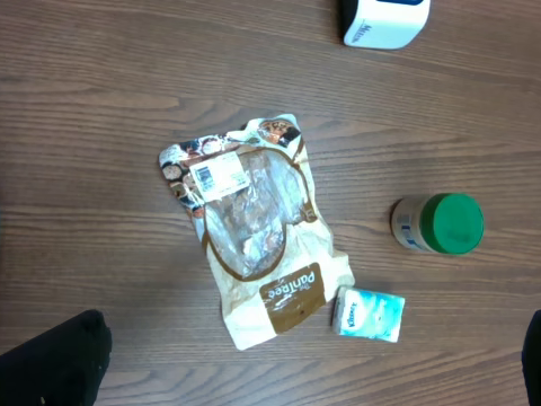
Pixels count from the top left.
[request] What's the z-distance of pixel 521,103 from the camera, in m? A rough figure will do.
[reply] 0.50
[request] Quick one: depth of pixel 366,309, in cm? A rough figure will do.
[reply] 40
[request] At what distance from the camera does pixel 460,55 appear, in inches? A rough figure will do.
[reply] 19
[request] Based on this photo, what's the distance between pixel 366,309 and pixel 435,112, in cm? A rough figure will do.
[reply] 27
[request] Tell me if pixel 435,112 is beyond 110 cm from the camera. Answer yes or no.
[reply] No.
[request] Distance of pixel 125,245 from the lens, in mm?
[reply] 379
